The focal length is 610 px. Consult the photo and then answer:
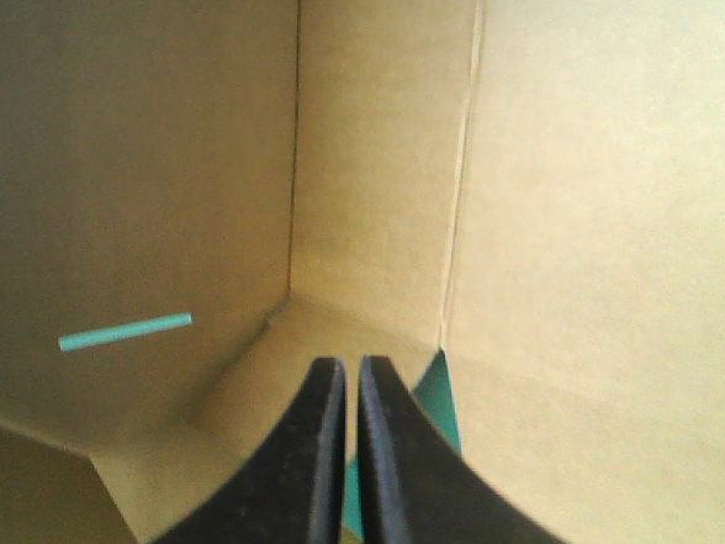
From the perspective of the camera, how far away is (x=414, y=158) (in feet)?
0.93

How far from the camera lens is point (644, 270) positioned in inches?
9.32

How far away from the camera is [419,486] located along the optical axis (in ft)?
0.25

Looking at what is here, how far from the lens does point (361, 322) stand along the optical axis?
32.4cm

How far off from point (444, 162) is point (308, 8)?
0.11 m

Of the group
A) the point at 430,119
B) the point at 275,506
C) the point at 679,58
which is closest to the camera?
the point at 275,506

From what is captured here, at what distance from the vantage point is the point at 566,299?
25.7cm

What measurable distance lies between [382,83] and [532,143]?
0.08 m

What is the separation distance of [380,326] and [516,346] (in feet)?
0.24

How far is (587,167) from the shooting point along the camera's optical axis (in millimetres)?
239

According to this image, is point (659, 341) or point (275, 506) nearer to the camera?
point (275, 506)

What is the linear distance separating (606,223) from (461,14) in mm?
105

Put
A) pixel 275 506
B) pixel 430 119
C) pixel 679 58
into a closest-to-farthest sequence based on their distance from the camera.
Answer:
pixel 275 506
pixel 679 58
pixel 430 119

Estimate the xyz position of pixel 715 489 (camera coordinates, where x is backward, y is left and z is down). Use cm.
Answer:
(-24.1, -13.4, 8.2)

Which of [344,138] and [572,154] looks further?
[344,138]

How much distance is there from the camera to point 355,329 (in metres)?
0.33

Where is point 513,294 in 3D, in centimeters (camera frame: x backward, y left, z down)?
(-27.0, -6.6, 1.0)

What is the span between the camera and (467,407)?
297mm

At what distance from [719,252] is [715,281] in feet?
0.04

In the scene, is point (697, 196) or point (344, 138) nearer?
point (697, 196)

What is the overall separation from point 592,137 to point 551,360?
95 mm

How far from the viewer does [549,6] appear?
0.767 feet

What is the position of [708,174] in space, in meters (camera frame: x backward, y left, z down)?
(-0.216, -0.121, -0.034)
